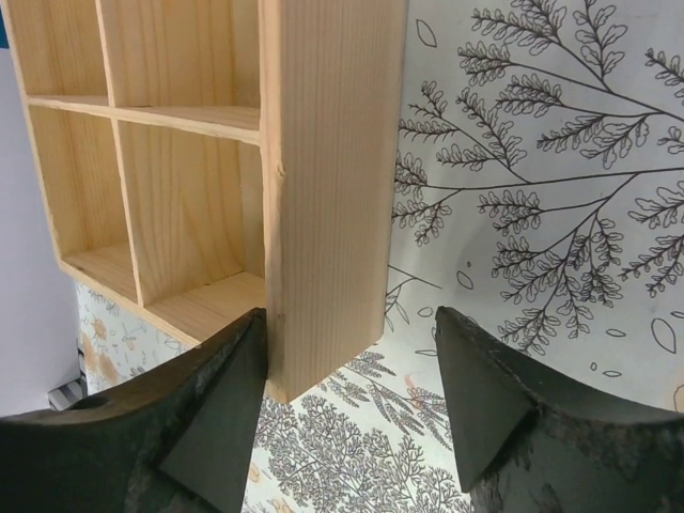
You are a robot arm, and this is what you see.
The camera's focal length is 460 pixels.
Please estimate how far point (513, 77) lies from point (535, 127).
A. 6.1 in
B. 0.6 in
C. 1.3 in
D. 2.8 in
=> B. 0.6 in
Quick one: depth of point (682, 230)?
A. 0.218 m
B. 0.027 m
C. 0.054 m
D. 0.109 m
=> D. 0.109 m
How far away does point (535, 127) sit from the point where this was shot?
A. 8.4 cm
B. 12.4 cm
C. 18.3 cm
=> B. 12.4 cm
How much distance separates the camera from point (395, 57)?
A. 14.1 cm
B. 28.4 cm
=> A. 14.1 cm
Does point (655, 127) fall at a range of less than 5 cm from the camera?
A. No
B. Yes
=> A. No
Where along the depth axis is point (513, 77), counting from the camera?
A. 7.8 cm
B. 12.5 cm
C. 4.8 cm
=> B. 12.5 cm
